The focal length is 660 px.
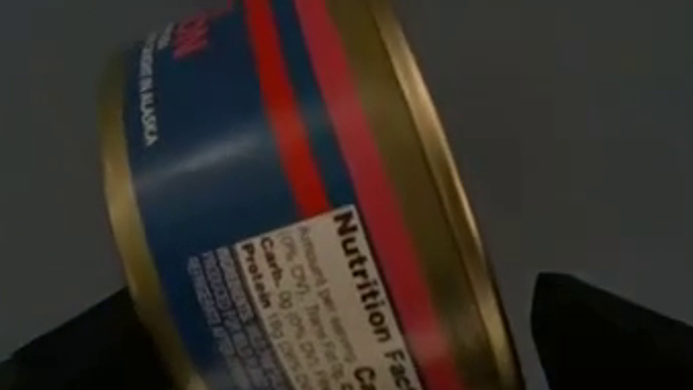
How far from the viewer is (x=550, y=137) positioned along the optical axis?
0.548 feet

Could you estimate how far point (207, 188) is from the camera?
7.8cm

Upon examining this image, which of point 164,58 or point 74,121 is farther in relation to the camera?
point 74,121

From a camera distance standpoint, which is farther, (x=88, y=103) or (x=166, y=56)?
(x=88, y=103)

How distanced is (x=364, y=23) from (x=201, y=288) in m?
0.038

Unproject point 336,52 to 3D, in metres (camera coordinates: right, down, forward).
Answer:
(-0.001, -0.017, 0.079)

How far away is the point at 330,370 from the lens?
0.083 m

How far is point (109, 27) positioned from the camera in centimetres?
15.5

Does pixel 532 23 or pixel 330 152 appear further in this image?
pixel 532 23

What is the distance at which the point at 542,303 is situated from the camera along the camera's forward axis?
0.106m

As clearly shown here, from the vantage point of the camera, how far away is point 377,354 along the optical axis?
3.22 inches

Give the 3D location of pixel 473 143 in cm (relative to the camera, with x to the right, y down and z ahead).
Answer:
(3.1, -1.3, 16.6)

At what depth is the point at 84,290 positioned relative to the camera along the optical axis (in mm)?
164

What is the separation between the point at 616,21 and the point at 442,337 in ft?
0.377

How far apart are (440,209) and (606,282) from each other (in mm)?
114

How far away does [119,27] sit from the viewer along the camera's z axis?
0.155 metres

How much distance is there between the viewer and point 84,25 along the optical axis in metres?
0.154

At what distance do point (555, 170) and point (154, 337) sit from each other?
0.116 meters

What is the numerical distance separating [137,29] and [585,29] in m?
0.108

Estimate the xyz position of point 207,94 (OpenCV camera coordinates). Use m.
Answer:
(-0.017, -0.013, 0.082)
